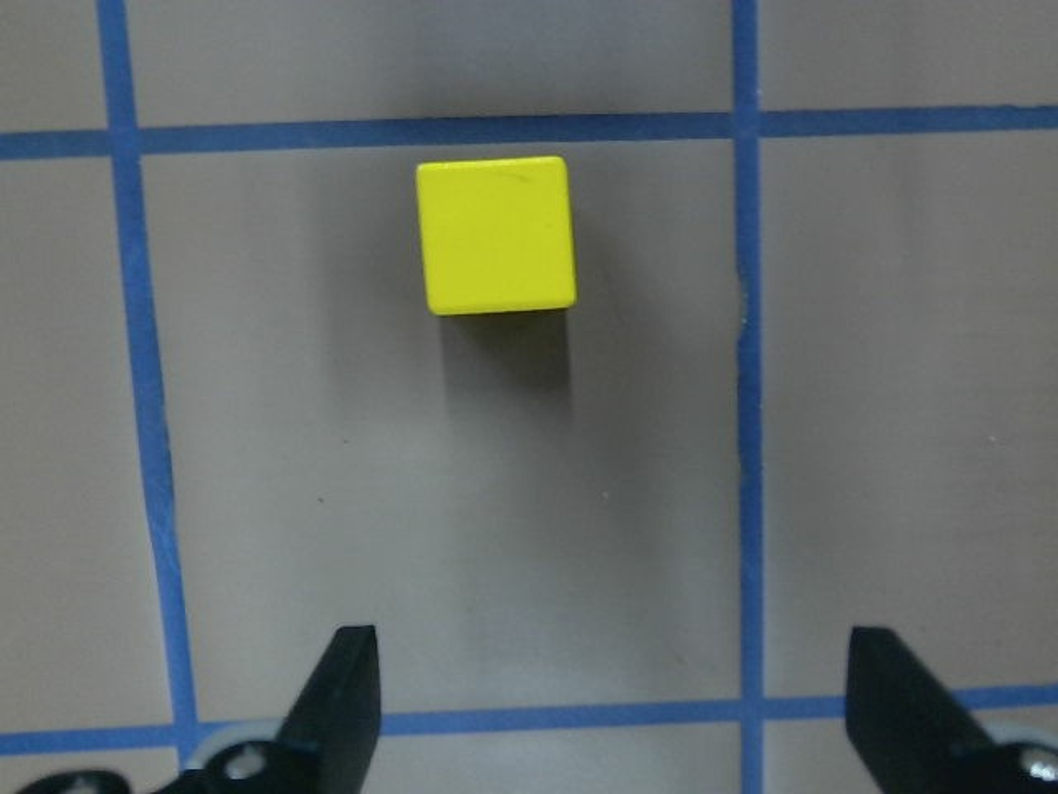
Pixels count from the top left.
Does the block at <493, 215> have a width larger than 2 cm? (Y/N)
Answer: Y
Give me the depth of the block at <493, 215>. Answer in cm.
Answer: 25.4 cm
